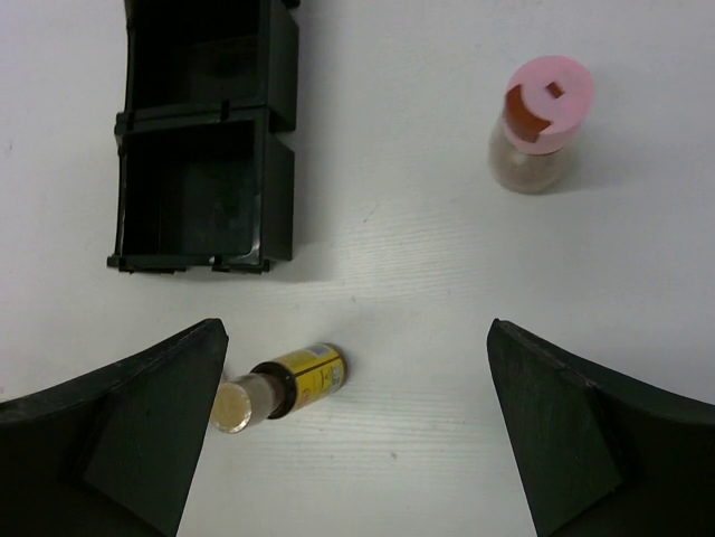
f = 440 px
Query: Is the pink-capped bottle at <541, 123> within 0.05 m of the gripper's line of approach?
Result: No
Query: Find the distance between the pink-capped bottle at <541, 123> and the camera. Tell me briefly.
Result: Its depth is about 0.244 m.
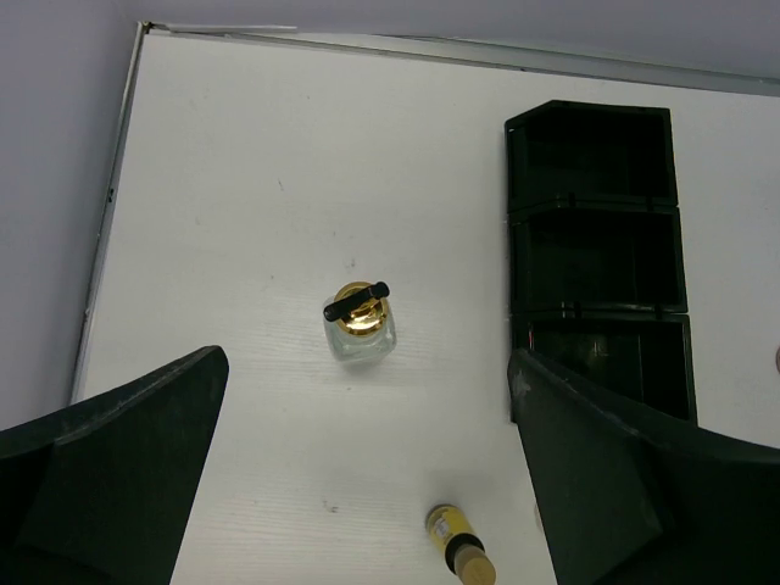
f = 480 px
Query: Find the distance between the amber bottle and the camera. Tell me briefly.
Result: Its depth is about 0.406 m.
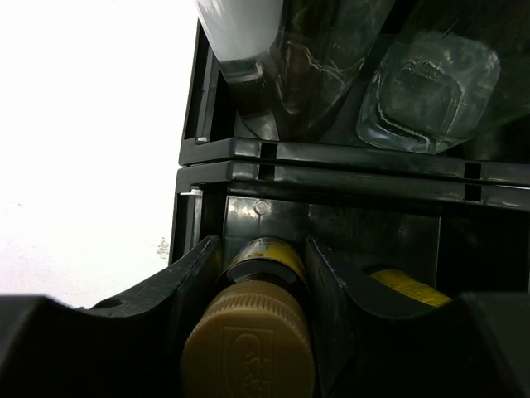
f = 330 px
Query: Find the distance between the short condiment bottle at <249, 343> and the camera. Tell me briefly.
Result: Its depth is about 0.070 m.
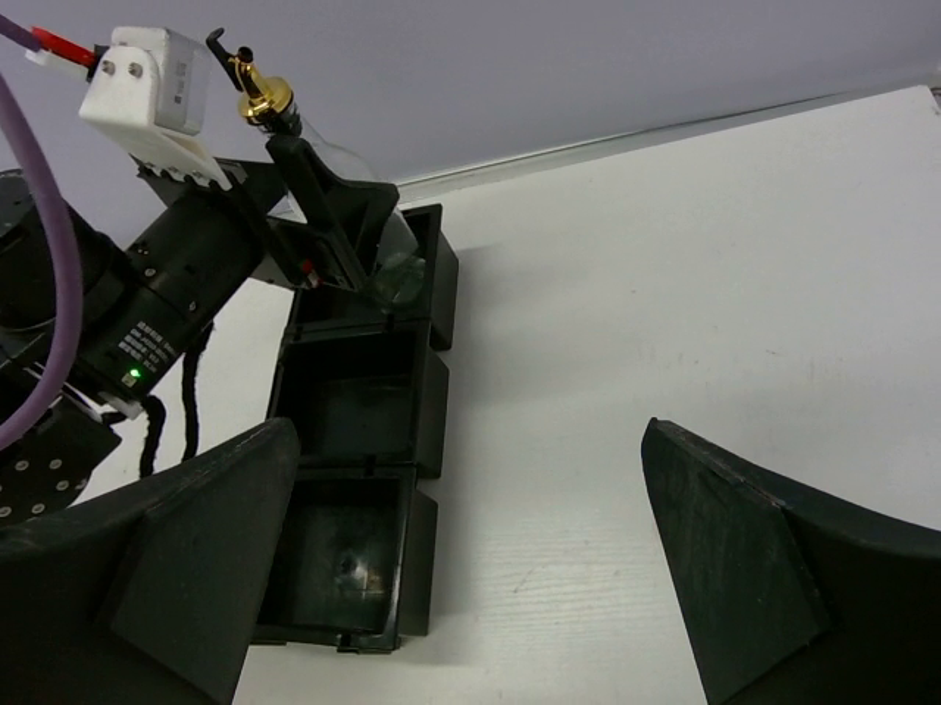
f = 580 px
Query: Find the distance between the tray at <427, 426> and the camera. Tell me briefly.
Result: Its depth is about 0.448 m.
